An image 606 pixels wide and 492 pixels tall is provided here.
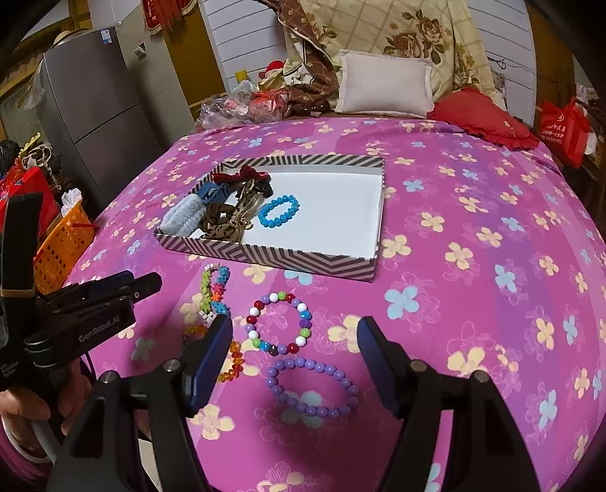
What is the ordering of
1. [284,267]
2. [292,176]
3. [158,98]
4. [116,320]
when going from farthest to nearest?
[158,98] → [292,176] → [284,267] → [116,320]

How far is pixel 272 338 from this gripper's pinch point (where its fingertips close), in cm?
9.5

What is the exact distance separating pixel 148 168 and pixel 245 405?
85.1cm

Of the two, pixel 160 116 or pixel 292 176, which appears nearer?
pixel 292 176

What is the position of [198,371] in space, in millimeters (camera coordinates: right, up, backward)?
(-34, -41, -73)

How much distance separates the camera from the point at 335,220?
0.303 metres

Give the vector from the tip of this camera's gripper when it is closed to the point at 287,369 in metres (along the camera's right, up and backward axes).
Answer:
(-0.005, -0.062, -0.060)

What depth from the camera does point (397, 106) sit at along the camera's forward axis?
0.674 m

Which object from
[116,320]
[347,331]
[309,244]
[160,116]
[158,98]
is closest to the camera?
[116,320]

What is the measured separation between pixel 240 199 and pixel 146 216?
0.297 meters

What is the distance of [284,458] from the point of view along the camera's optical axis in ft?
0.441

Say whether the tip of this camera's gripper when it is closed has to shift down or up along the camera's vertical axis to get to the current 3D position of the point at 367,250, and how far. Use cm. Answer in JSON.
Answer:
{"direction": "up", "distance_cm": 4.7}

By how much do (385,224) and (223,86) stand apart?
1.357 meters

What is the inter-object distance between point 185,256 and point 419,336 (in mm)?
323

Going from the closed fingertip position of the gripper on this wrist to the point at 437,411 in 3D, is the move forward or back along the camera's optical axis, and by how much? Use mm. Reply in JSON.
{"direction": "back", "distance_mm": 81}

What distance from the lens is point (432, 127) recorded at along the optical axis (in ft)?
1.493

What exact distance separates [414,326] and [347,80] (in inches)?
39.30

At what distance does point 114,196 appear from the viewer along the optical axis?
1046mm

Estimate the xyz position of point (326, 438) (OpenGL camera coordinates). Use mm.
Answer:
(27, -141, -142)

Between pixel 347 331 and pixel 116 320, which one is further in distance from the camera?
pixel 347 331

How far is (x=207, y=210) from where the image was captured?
1.069 feet

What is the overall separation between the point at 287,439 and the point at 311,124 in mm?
743

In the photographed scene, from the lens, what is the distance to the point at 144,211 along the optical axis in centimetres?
48.1

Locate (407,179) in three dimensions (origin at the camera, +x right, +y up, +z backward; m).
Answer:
(0.196, 0.136, -0.343)

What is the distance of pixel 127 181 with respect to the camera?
110.4cm

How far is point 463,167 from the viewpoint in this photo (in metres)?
0.345

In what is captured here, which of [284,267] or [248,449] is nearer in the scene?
[248,449]
